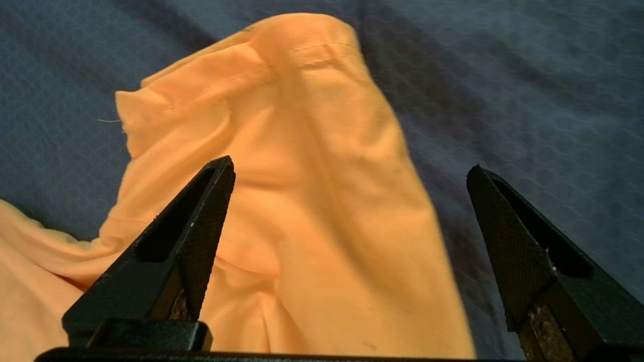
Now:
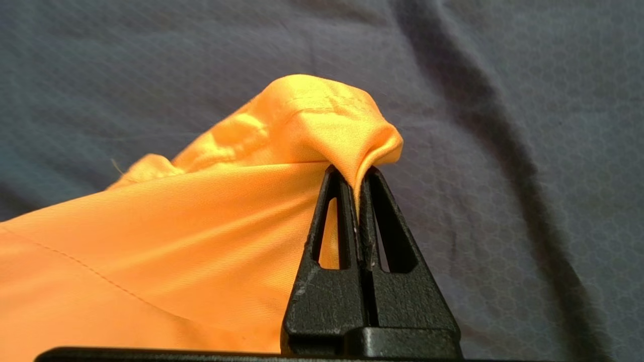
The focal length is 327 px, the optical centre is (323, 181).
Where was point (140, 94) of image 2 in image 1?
out of view
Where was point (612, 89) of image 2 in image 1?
out of view
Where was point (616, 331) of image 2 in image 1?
out of view
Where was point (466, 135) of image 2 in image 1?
out of view
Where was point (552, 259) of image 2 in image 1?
out of view
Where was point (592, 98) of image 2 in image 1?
out of view
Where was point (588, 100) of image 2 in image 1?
out of view
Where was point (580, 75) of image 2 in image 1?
out of view
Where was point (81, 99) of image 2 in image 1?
out of view
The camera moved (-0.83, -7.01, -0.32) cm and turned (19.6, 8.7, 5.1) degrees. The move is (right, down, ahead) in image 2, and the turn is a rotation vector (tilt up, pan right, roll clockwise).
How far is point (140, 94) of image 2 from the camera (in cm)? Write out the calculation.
In image 1: out of view, so can't triangulate
Estimated depth ≈ 19.9 cm
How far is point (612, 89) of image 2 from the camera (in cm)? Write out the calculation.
In image 1: out of view, so can't triangulate
Estimated depth ≈ 17.7 cm
